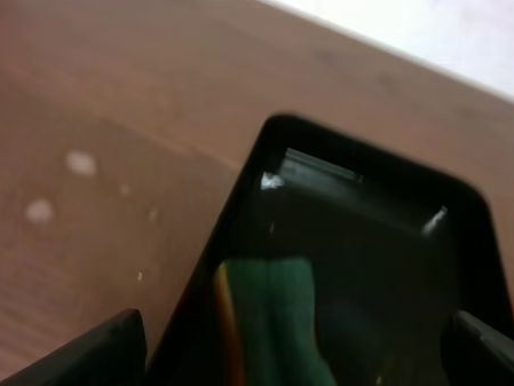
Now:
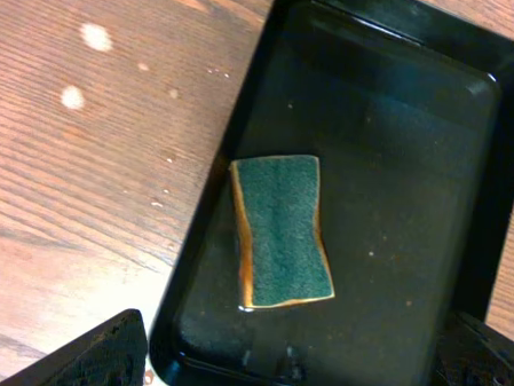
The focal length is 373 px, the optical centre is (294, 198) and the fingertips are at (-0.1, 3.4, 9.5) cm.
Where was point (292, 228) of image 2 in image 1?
[290, 336]
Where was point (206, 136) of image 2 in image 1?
[183, 255]
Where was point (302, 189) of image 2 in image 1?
[298, 293]
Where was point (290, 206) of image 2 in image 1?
[285, 311]
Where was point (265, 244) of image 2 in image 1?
[259, 356]
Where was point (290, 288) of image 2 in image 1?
out of view
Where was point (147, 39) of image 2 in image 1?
[133, 170]
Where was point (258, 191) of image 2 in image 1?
[249, 295]
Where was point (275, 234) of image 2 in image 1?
[271, 344]
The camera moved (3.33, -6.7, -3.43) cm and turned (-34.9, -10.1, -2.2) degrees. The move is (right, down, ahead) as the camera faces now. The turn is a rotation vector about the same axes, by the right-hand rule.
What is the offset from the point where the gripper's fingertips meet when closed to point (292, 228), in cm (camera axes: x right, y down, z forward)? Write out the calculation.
In image 1: (290, 336)
Lens distortion: small
Corrected for the turn = (290, 336) rotated by (34.9, 10.1, 2.2) degrees = (357, 102)
Parallax in y = 102 - 228 = -126 px
Pixels from centre = 102 - 198 = -96 px
Depth = (focal length * move down - pixels from centre * move ahead) / parallax = (373 * (-6.7) - (-96) * (-3.43)) / (-126) = (-2499.1 - 329.28) / (-126) = -2828.38 / (-126) = 22.4 cm
Right of the camera = (x - centre x) * depth / focal length = (292 - 294) * 22.4 / 373 = -0.1 cm
Down from the camera = (y - centre y) * depth / focal length = (228 - 198) * 22.4 / 373 = 1.8 cm
Offset = (right, down, depth) - fingertips = (-0.1, 1.8, 22.4) - (-0.1, 3.4, 9.5) = (0.0, -1.6, 12.9) cm
Would closing now pinch that exact spot? no
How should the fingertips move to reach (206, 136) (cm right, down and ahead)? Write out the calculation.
In image 1: (183, 255)
Lens distortion: small
Corrected for the turn = (183, 255) rotated by (34.9, 10.1, 2.2) degrees = (249, 13)
Parallax in y = 13 - 136 = -123 px
Pixels from centre = 13 - 198 = -185 px
Depth = (focal length * move down - pixels from centre * move ahead) / parallax = (373 * (-6.7) - (-185) * (-3.43)) / (-123) = (-2499.1 - 634.55) / (-123) = -3133.65 / (-123) = 25.5 cm
Right of the camera = (x - centre x) * depth / focal length = (206 - 294) * 25.5 / 373 = -6.0 cm
Down from the camera = (y - centre y) * depth / focal length = (136 - 198) * 25.5 / 373 = -4.2 cm
Offset = (right, down, depth) - fingertips = (-6.0, -4.2, 25.5) - (-0.1, 3.4, 9.5) = (-5.9, -7.6, 16.0) cm
Would closing now pinch that exact spot? no
